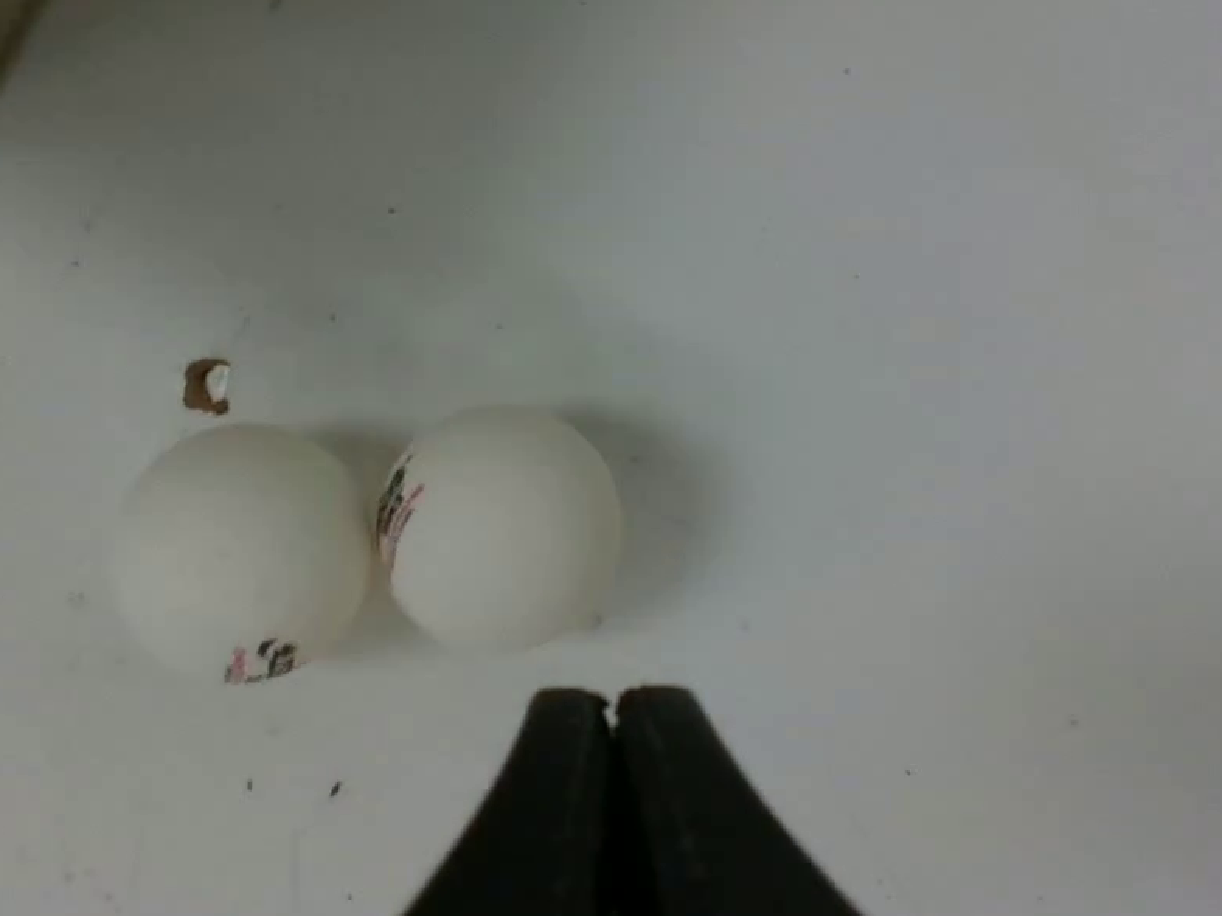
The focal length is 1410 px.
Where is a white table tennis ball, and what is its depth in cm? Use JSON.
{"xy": [499, 506], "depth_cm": 21.5}
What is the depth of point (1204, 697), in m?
0.28
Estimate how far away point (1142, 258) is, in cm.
27.6
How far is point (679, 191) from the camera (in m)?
0.26
